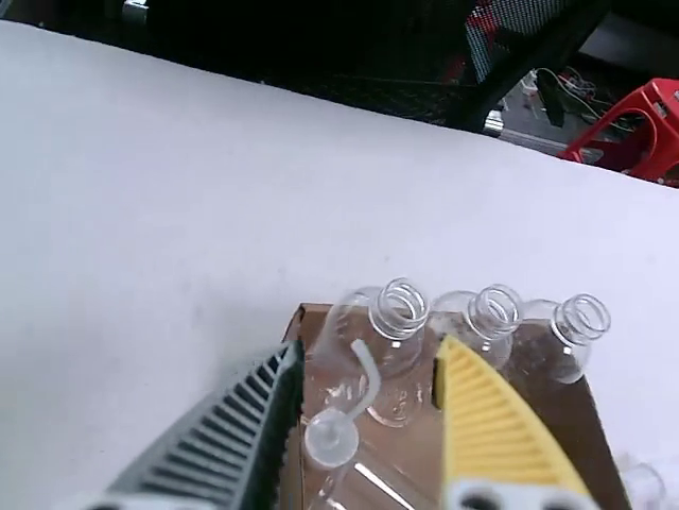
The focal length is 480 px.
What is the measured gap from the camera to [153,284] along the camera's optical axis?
0.266m

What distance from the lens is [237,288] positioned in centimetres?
28.0

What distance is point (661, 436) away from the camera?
314 millimetres

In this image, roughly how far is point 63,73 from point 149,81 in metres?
0.055

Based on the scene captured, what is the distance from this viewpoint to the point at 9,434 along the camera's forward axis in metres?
0.207

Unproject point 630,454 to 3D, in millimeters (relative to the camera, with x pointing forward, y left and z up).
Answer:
(298, -181, -124)

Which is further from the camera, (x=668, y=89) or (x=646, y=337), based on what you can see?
(x=668, y=89)

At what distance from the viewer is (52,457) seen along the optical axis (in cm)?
20.8

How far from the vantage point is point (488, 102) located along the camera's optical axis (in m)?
0.626

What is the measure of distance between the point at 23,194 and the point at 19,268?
48 mm

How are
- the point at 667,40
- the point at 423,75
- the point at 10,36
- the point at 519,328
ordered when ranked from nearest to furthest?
the point at 519,328 → the point at 10,36 → the point at 423,75 → the point at 667,40

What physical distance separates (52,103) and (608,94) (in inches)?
94.38

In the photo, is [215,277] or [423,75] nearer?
[215,277]

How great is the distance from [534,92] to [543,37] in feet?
5.471

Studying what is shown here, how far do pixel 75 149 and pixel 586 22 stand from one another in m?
0.485

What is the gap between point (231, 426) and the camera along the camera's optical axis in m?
0.093

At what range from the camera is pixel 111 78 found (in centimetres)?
33.9

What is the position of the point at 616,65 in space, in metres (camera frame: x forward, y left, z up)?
(2.117, -1.223, 0.837)

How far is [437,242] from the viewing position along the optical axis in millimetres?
348

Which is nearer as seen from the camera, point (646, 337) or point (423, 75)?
point (646, 337)

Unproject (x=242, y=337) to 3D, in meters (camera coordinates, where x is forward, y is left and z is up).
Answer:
(0.265, 0.054, -0.045)

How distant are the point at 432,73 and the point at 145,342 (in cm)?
46.6

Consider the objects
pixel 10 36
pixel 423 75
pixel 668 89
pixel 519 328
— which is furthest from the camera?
pixel 668 89
